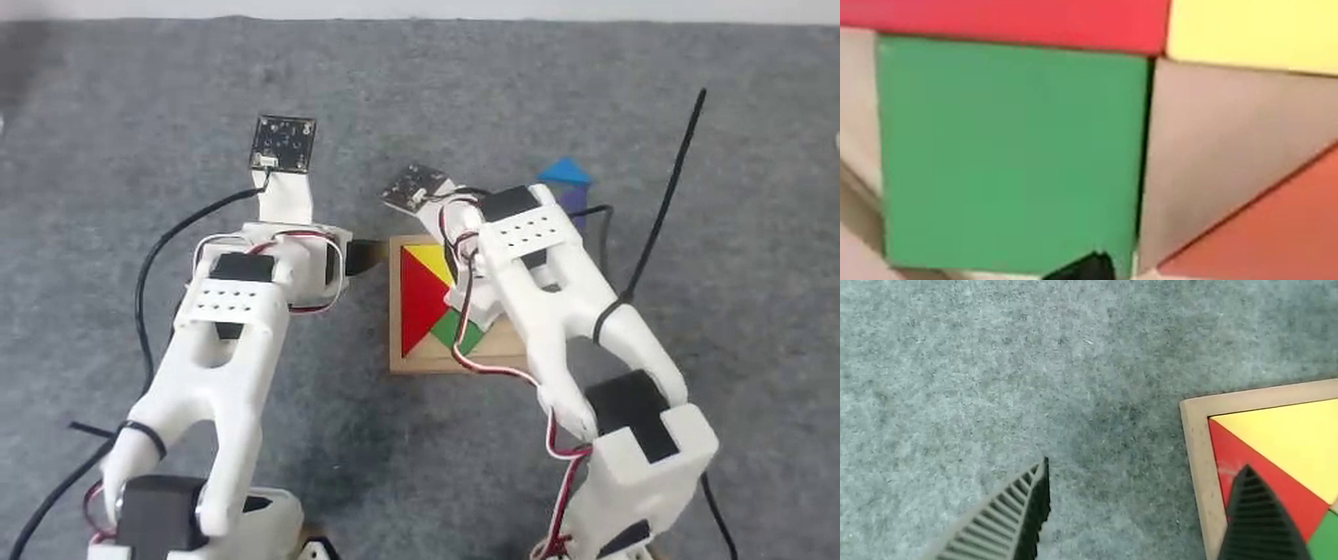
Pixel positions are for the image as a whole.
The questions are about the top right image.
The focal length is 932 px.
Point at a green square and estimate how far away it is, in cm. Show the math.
Location: (1011, 157)
Endpoints: (879, 150), (1142, 170)
Size in the image = √((1142 − 879)² + (170 − 150)²) = 264 px
Real size ≈ 3.9 cm
Distance from the camera = focal length × real size ÷ size in the image = 932 × 3.9 ÷ 264 = 13.8 cm
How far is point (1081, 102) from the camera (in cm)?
13.4
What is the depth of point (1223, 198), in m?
0.14
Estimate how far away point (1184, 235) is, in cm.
14.4
